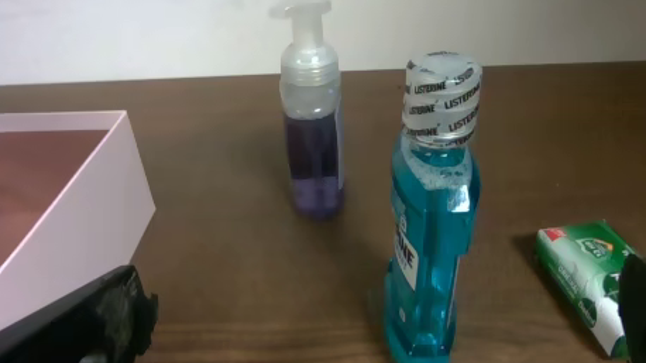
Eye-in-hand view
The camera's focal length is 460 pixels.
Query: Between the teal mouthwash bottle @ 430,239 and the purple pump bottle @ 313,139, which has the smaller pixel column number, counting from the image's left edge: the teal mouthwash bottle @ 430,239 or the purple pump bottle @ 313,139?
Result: the purple pump bottle
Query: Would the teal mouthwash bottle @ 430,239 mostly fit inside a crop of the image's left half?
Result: no
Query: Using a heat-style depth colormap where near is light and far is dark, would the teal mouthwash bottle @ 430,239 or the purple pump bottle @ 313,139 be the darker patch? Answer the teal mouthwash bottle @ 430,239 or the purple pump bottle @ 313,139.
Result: the purple pump bottle
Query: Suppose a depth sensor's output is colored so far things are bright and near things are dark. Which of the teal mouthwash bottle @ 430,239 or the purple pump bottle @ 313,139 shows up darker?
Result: the teal mouthwash bottle
